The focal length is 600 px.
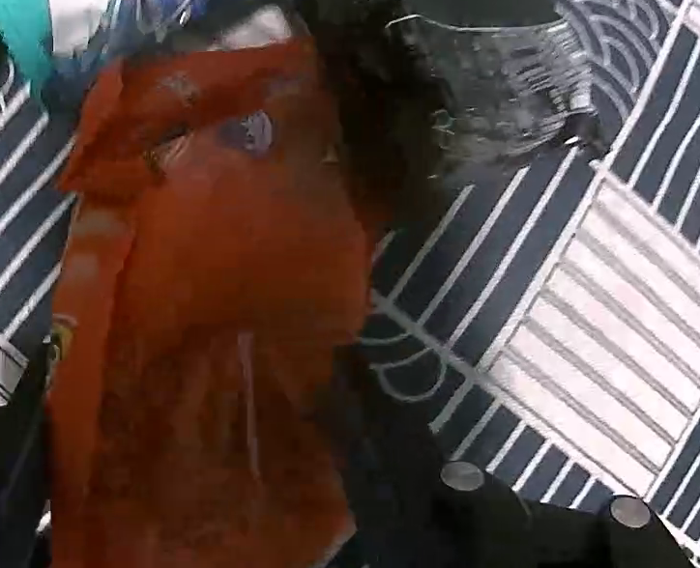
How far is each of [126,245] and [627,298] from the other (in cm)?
13.9

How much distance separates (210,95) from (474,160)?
0.055 m

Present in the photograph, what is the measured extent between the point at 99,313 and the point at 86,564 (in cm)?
4.8

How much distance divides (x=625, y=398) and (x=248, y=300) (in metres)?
0.118

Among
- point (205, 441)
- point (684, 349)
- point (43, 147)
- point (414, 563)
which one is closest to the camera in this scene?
point (414, 563)

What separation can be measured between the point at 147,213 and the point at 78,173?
0.016 metres

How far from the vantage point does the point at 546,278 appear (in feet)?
0.536

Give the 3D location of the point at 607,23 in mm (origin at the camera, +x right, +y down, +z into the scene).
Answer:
(89, -79, 169)

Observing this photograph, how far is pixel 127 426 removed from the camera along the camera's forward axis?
0.333ft

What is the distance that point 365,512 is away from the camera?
0.087 metres

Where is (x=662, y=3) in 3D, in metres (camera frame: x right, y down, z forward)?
(0.116, -0.090, 0.172)

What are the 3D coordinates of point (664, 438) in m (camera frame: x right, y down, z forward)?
(0.100, 0.049, 0.163)

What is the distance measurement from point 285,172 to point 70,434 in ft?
0.210

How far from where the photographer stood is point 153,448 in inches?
4.11

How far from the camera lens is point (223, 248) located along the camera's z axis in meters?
0.111

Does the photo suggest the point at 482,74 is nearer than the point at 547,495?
Yes

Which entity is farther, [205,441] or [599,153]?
[599,153]

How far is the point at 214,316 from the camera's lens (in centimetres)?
11.1

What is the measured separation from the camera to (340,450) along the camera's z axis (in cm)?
9.8

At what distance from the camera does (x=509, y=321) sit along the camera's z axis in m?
0.161

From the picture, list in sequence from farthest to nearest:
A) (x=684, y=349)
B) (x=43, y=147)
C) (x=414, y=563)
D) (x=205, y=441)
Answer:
1. (x=684, y=349)
2. (x=43, y=147)
3. (x=205, y=441)
4. (x=414, y=563)

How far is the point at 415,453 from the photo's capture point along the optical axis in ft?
0.288

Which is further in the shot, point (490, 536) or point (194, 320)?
point (194, 320)
